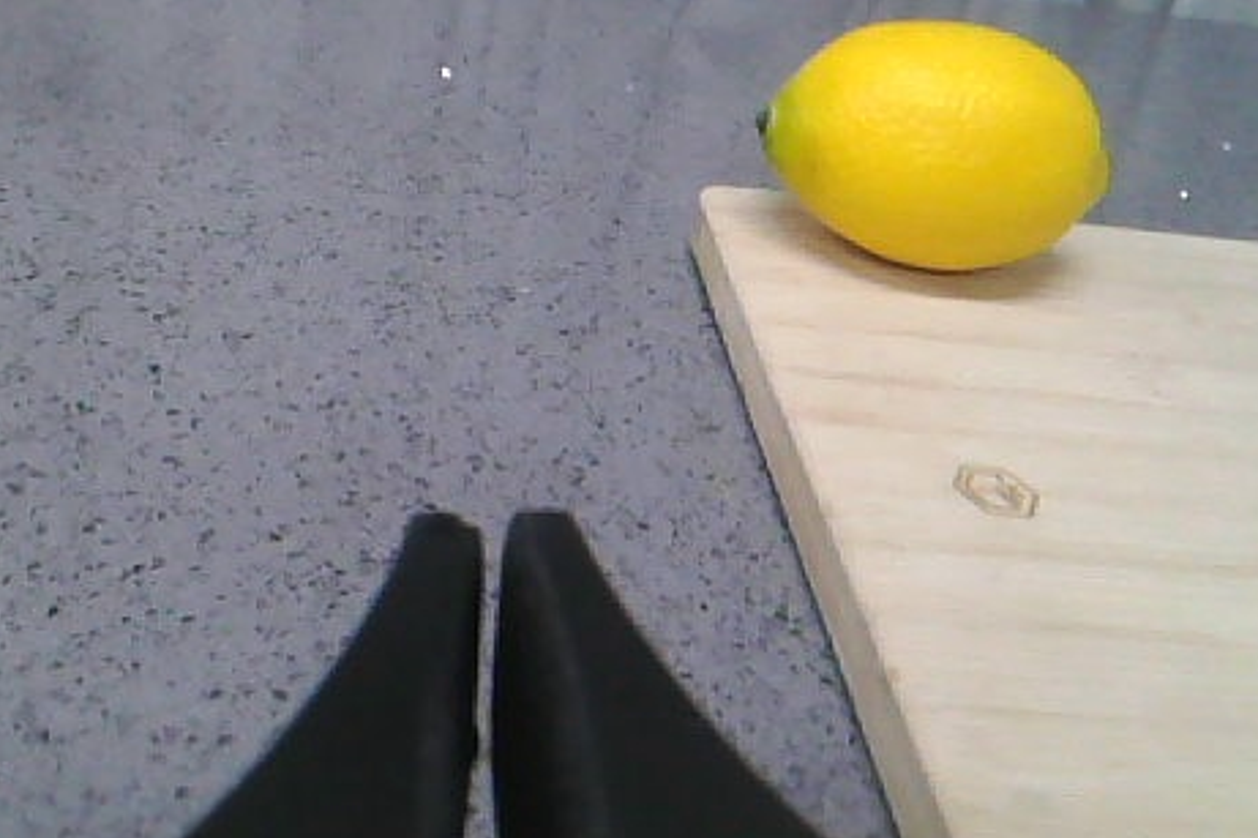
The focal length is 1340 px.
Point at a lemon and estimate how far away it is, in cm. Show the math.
Location: (937, 140)
Edges: (762, 146), (1106, 146)
Size in the image = 1106 − 762 = 344 px
Physical size ≈ 8.5 cm
Distance from the camera = focal length × physical size ÷ size in the image = 1340 × 8.5 ÷ 344 = 33.1 cm
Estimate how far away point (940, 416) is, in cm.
30.2
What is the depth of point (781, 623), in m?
0.26
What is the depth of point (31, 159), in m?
0.40
